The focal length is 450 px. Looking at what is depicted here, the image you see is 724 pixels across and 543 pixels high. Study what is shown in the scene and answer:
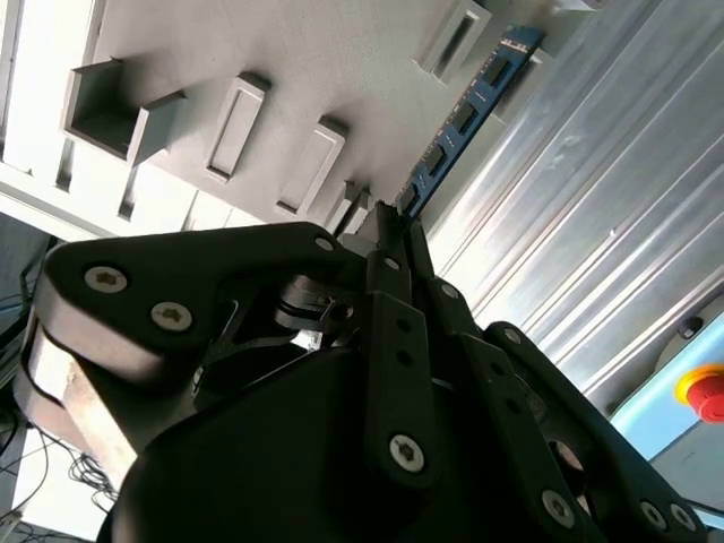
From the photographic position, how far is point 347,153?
0.834 feet

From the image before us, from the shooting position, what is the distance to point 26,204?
0.942ft

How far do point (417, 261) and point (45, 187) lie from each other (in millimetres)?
263

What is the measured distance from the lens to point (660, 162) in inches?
10.09

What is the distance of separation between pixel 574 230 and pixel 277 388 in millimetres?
257

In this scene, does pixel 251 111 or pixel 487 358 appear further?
pixel 251 111

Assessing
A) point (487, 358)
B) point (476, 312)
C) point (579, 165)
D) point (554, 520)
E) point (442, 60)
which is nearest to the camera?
point (554, 520)

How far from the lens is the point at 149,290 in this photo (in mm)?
78

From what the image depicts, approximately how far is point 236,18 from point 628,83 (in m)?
0.205

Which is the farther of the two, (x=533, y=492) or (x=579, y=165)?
(x=579, y=165)

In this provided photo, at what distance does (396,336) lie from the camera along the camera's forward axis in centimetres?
9.2

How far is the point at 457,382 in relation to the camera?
0.317 ft

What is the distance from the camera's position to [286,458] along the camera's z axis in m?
0.064

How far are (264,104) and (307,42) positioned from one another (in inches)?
1.55

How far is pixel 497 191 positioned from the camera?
10.56 inches

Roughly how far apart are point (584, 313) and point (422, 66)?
206 millimetres

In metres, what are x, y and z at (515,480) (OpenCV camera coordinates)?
(0.025, 0.034, 0.071)

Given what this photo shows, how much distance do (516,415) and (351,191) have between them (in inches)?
7.36

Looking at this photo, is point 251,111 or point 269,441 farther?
point 251,111

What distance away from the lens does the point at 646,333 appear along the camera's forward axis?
1.042 feet

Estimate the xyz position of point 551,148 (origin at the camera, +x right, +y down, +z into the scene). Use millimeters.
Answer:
(109, -68, 254)

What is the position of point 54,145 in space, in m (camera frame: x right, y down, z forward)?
(-0.183, -0.073, 0.266)

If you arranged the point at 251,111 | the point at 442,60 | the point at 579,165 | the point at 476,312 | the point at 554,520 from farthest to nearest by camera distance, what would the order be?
the point at 476,312 → the point at 579,165 → the point at 251,111 → the point at 442,60 → the point at 554,520
